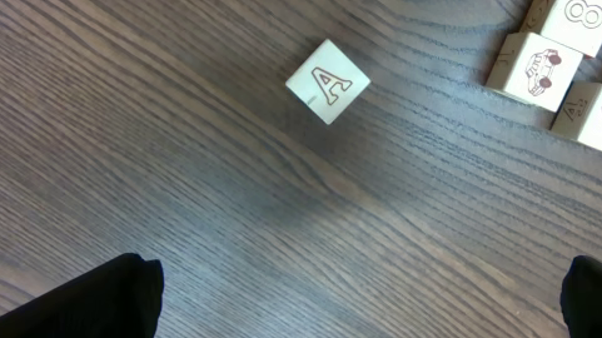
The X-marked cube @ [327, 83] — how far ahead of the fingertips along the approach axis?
0.114 meters from the fingertips.
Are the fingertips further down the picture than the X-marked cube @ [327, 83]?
Yes.
